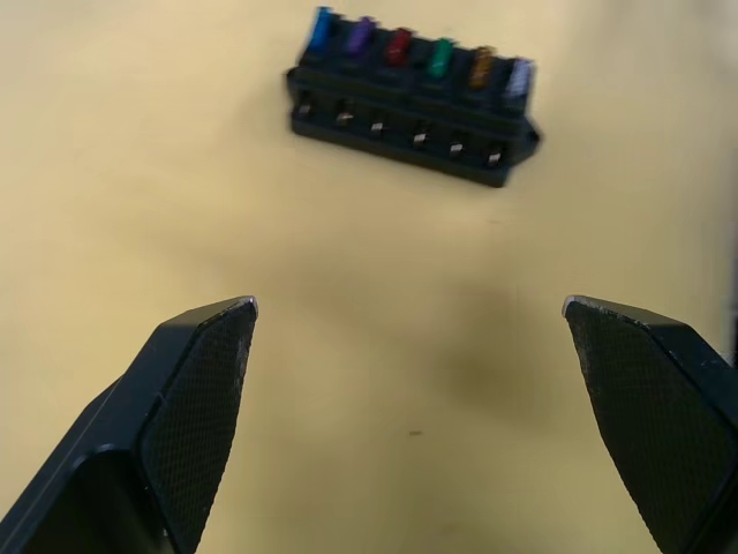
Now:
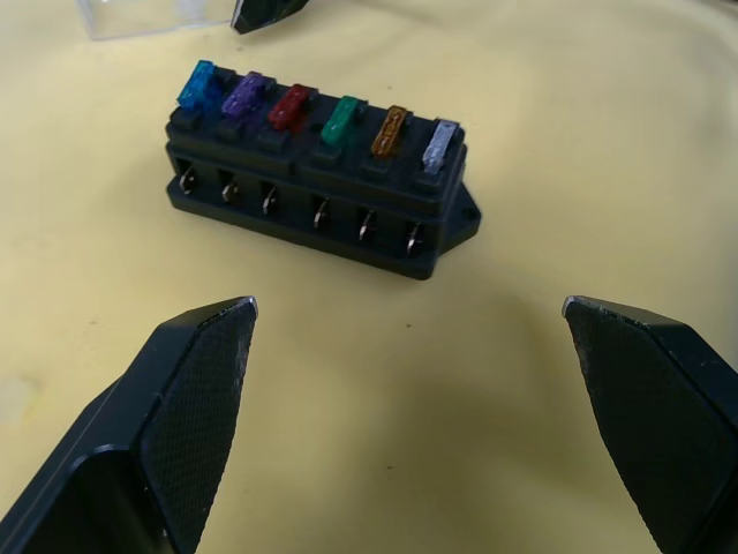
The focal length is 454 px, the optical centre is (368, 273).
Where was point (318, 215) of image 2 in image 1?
[422, 136]
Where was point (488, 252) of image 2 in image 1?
[548, 167]
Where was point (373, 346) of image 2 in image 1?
[467, 238]
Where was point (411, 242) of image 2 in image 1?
[493, 157]
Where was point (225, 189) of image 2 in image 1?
[341, 116]
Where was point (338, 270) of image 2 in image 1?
[430, 182]
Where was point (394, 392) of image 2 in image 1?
[489, 269]
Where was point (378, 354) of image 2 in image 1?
[472, 244]
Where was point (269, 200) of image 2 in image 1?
[377, 124]
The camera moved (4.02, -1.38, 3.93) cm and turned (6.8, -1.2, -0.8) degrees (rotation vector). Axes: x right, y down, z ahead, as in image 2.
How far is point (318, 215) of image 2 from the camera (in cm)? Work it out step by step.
In image 1: (422, 136)
Lens distortion: small
Corrected for the turn = (422, 136) rotated by (-6.8, 1.2, 0.8) degrees = (432, 194)
Disparity in x = 432 - 318 = 114 px
Pixels from centre = 432 - 368 = 64 px
Depth = (focal length * move right - pixels from centre * move ahead) / disparity = (454 * 4.02 - 64 * 3.93) / 114 = (1825.08 - 251.52) / 114 = 1573.56 / 114 = 13.8 cm
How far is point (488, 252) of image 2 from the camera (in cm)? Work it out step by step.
In image 1: (548, 167)
Lens distortion: small
Corrected for the turn = (548, 167) rotated by (-6.8, 1.2, 0.8) degrees = (556, 224)
Disparity in x = 556 - 488 = 68 px
Pixels from centre = 556 - 368 = 188 px
Depth = (focal length * move right - pixels from centre * move ahead) / disparity = (454 * 4.02 - 188 * 3.93) / 68 = (1825.08 - 738.84) / 68 = 1086.24 / 68 = 16.0 cm
